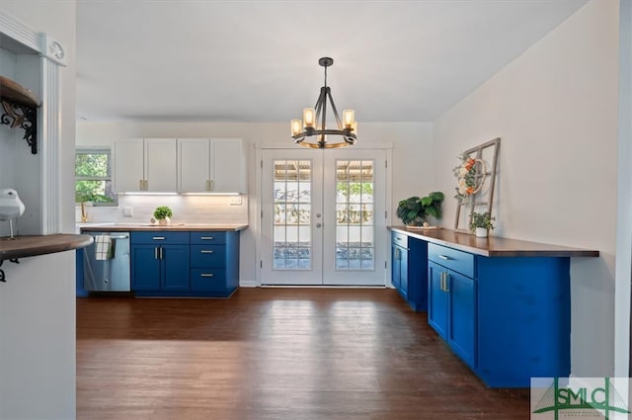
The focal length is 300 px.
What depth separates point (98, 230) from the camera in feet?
12.6

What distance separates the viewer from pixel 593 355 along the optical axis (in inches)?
70.9

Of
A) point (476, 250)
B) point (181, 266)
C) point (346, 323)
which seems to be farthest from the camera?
point (181, 266)

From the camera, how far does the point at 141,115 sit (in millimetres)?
4191

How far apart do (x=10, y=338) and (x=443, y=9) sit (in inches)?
111

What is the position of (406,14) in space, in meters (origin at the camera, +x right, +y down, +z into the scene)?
(0.60, -1.30, 2.00)

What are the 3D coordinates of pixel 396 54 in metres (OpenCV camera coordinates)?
(0.67, -1.30, 2.52)

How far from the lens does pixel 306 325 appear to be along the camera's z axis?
3.01m

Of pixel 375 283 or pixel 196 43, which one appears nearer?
pixel 196 43

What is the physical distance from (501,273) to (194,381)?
217 centimetres

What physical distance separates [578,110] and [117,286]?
16.2 ft

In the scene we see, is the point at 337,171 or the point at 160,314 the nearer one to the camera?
the point at 160,314

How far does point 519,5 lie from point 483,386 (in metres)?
2.48

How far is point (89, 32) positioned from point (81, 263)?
2.96 m

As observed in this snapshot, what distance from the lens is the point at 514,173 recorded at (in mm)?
2566

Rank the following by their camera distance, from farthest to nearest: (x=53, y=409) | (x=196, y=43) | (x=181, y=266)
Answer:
(x=181, y=266), (x=196, y=43), (x=53, y=409)

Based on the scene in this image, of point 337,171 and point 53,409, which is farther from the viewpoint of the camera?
point 337,171

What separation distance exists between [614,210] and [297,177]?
3.45 meters

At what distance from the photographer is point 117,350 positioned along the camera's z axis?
8.21 feet

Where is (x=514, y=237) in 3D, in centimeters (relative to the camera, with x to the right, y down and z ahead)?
(168, 23, 255)

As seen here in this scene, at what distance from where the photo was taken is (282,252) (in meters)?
4.49

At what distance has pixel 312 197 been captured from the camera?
4.47 m

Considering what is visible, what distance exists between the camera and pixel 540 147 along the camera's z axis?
2266 mm
